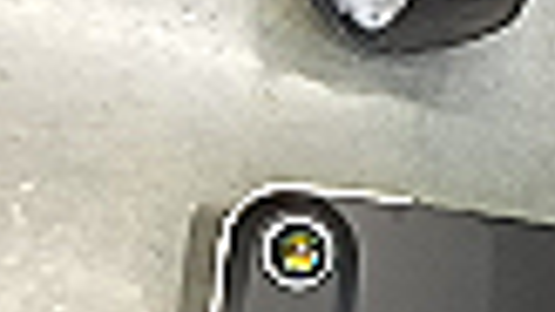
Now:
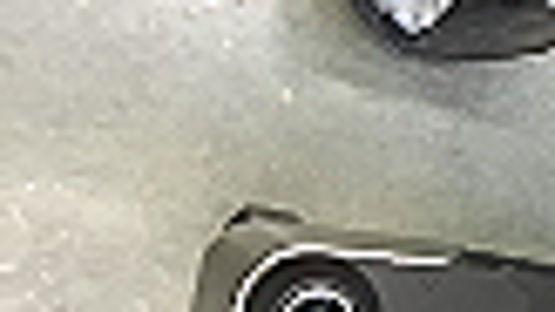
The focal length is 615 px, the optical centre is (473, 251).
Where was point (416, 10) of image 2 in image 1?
[374, 9]
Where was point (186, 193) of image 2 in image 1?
[172, 187]
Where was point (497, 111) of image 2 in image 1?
[458, 103]
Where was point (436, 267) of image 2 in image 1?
[403, 206]
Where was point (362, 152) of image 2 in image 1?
[334, 142]
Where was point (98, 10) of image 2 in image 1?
[85, 25]
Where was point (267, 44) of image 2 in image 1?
[240, 49]
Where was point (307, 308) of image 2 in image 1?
[287, 233]
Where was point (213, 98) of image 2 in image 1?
[193, 99]
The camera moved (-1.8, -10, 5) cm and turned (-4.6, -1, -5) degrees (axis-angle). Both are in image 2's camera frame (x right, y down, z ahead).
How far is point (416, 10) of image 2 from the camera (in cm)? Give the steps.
In image 1: (374, 9)
Lens distortion: small
Corrected for the turn = (374, 9) rotated by (4.6, 1, 5) degrees = (406, -57)
Shift in y = -57 - 10 = -67 px
Pixels from centre = -57 - 251 = -308 px
Depth = (focal length * move down - pixels from centre * move ahead) / shift = (615 * (-10) - (-308) * 5) / (-67) = (-6150 - (-1540)) / (-67) = -4610 / (-67) = 68.8 cm
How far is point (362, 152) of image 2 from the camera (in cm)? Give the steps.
In image 1: (334, 142)
Lens distortion: small
Corrected for the turn = (334, 142) rotated by (4.6, 1, 5) degrees = (355, 79)
Shift in y = 79 - 152 = -73 px
Pixels from centre = 79 - 251 = -172 px
Depth = (focal length * move down - pixels from centre * move ahead) / shift = (615 * (-10) - (-172) * 5) / (-73) = (-6150 - (-860)) / (-73) = -5290 / (-73) = 72.5 cm
